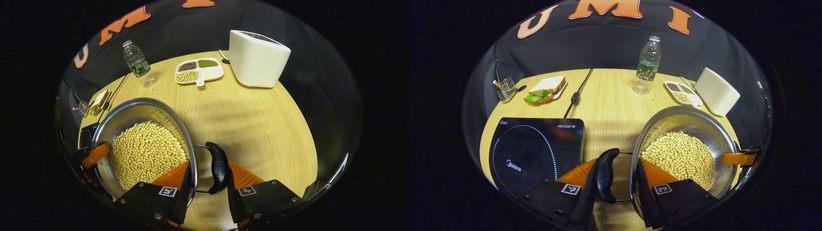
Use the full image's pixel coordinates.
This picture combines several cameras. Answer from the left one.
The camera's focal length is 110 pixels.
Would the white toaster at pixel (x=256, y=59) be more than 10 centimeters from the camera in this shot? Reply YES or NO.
YES

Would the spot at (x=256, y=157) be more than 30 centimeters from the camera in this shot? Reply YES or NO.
NO

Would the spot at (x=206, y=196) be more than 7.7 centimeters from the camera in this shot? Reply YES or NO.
YES

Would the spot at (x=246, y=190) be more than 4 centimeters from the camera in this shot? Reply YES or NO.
YES

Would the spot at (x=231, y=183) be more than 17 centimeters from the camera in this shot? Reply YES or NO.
NO

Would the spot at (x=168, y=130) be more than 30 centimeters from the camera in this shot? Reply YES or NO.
NO

